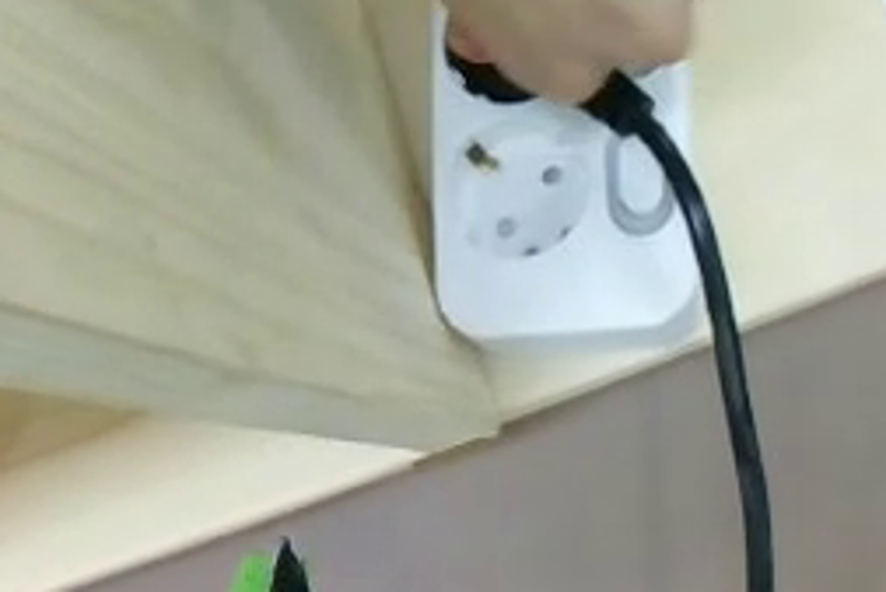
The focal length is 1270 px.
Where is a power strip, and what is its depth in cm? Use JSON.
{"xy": [537, 194], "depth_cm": 33.8}
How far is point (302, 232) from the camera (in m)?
0.237
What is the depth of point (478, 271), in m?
0.328
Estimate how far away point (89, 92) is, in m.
0.159
